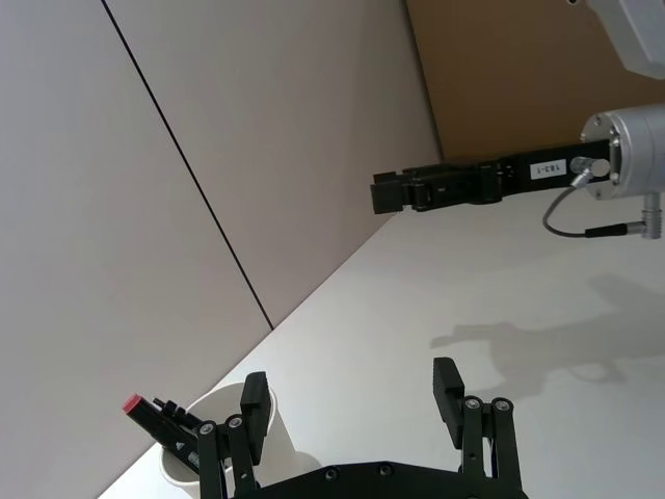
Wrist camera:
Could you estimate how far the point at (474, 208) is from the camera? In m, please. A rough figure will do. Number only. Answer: 0.73
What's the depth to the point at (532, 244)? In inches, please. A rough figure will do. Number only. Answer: 23
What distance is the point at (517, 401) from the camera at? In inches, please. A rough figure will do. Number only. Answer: 14
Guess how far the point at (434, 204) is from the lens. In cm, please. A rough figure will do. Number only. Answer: 24
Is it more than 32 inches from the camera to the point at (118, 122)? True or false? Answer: False.
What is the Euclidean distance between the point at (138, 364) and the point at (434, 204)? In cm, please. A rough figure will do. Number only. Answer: 38
